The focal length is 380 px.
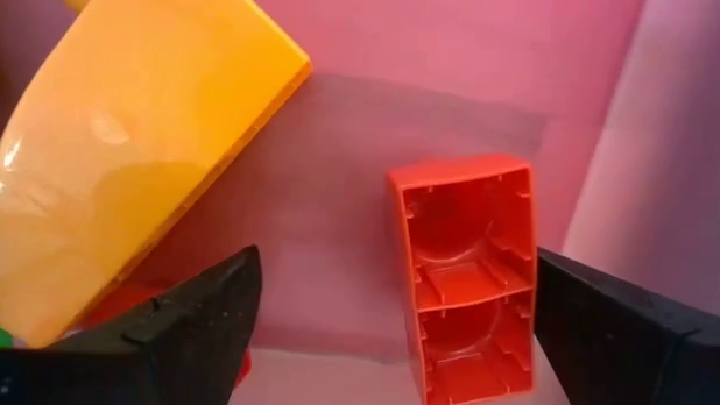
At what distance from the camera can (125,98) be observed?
0.253 ft

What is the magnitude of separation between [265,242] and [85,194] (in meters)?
0.054

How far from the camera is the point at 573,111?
4.89 inches

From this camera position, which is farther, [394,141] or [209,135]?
[394,141]

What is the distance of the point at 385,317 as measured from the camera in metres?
0.136

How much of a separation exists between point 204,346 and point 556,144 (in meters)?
0.120

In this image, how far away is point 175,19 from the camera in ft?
0.248

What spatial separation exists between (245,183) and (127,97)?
0.046 metres

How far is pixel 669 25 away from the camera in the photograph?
0.120 meters

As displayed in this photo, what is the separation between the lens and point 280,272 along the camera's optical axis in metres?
0.127

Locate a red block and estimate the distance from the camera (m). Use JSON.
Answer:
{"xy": [467, 278], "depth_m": 0.100}

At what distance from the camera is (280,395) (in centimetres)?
14.0

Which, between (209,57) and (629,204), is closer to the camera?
(209,57)

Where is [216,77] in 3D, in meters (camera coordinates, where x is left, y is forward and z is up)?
(0.030, 0.079, 0.026)

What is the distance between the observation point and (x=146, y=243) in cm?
8.8

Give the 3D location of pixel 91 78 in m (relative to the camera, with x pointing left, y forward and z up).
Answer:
(0.054, 0.076, 0.025)

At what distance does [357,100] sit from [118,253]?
76 millimetres

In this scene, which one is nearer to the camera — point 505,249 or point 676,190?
point 505,249
